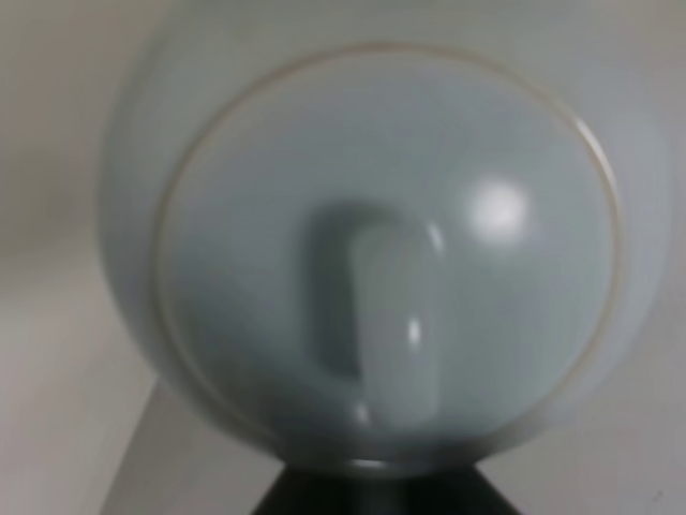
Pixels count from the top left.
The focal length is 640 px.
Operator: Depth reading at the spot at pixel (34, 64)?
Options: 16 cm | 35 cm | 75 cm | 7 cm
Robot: 16 cm
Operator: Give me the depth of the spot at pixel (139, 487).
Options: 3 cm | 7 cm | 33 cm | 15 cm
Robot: 33 cm
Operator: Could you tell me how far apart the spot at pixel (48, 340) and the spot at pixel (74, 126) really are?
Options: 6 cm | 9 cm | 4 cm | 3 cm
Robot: 9 cm
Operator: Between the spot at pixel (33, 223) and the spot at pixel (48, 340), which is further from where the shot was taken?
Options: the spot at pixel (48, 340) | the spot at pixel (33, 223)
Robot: the spot at pixel (48, 340)
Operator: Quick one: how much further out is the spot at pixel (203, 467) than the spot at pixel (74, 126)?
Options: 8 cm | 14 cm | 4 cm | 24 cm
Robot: 14 cm
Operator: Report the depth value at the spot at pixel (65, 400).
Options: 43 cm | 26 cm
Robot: 26 cm
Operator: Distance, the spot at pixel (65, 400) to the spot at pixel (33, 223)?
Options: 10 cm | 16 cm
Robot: 10 cm
